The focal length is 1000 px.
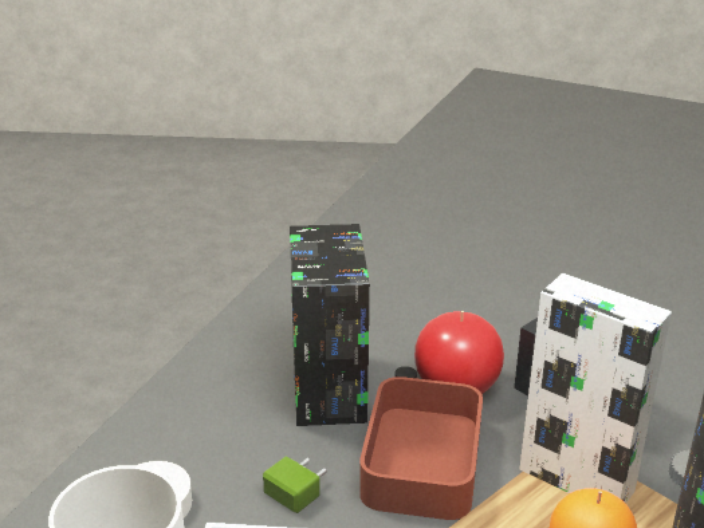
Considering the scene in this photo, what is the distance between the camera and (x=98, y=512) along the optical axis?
74.1 centimetres

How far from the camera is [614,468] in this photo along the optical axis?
776 millimetres

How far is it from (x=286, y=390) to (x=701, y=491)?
1.296ft

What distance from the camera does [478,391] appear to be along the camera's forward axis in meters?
0.874

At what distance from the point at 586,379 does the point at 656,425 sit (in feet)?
0.577

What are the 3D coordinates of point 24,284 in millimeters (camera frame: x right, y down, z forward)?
(-838, 53, 2565)

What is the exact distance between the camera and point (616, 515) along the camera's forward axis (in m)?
0.719

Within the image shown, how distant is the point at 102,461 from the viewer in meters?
0.850

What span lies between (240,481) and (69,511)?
0.521 ft

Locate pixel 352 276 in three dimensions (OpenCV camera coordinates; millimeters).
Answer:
(0, 11, 828)

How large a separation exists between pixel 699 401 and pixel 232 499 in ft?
1.441

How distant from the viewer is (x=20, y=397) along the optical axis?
216.9 cm

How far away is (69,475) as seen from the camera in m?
0.836

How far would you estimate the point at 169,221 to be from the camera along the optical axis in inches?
112.67

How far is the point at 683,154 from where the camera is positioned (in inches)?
55.12

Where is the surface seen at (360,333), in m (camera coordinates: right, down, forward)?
(0.007, 0.058, 0.844)
